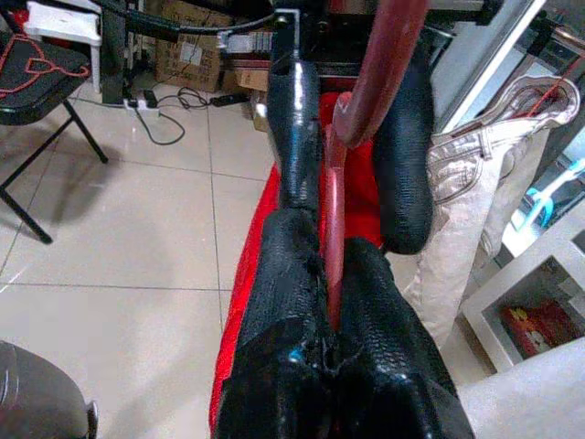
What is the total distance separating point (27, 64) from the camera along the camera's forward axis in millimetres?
892

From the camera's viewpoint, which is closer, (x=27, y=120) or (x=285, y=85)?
(x=285, y=85)

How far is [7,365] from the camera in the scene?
0.310 m

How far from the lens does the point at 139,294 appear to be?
95.1 cm

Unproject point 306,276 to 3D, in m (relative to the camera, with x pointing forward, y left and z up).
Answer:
(0.066, -0.003, -0.010)

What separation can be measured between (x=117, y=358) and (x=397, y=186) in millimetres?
906

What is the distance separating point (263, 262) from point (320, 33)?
93 mm

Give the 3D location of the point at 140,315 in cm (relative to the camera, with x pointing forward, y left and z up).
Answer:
(91.4, 37.8, -24.0)

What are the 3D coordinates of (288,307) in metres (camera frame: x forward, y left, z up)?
(0.061, 0.000, -0.015)

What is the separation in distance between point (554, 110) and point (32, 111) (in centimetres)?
104.3

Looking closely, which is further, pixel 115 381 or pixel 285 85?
pixel 115 381

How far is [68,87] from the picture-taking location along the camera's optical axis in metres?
0.909

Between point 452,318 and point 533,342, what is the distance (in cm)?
60.0

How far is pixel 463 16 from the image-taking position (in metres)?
0.131

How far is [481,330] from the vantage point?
45.35 inches

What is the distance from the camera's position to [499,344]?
1.110 metres

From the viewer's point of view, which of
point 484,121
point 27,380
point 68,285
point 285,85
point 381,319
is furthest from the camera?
point 68,285

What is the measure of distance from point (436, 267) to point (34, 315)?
2.908ft

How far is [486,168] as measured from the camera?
548mm

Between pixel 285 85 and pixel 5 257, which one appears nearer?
pixel 285 85

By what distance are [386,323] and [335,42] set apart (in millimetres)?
101

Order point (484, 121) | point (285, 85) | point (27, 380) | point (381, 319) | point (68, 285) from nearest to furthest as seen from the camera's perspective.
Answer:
1. point (381, 319)
2. point (285, 85)
3. point (27, 380)
4. point (484, 121)
5. point (68, 285)

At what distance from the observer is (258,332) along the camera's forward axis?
0.059 m
